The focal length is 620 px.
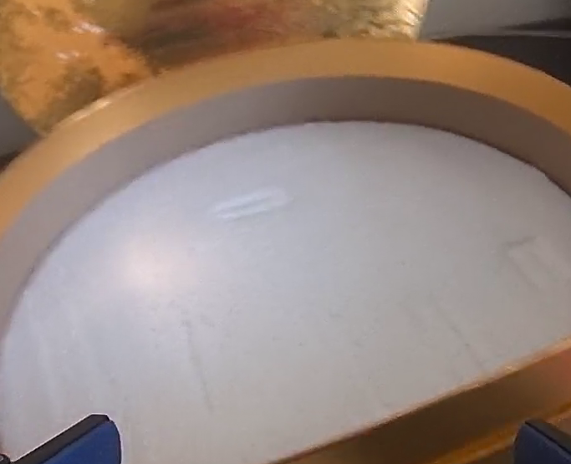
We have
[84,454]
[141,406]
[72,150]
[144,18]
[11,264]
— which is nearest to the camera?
[84,454]

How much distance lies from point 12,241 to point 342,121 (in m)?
0.244

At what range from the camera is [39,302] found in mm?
353

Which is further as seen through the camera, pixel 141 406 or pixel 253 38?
pixel 253 38

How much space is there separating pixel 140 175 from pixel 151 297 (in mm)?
129

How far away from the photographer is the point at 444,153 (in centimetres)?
40.3

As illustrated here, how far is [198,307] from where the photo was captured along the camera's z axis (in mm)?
328

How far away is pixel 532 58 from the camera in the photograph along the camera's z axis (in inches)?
21.59

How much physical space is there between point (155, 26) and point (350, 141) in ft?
0.557

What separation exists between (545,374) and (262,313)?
16.3cm

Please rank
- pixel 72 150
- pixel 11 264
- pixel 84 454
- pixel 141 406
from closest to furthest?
pixel 84 454 → pixel 141 406 → pixel 11 264 → pixel 72 150

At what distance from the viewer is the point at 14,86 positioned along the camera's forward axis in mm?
438

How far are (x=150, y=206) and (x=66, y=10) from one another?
168 millimetres

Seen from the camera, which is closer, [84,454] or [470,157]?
[84,454]

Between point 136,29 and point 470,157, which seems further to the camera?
point 136,29

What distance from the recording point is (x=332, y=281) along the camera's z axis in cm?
32.8

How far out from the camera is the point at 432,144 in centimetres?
41.5

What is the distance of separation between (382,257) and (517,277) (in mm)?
74

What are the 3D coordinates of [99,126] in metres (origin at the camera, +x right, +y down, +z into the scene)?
(-0.126, -0.072, 0.407)

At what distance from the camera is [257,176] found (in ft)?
1.369

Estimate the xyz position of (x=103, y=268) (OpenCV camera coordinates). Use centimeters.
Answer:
(-11.1, 2.1, 36.8)

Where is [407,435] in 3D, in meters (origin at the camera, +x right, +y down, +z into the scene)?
(0.036, 0.061, 0.178)

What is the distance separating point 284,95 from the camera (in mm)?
446
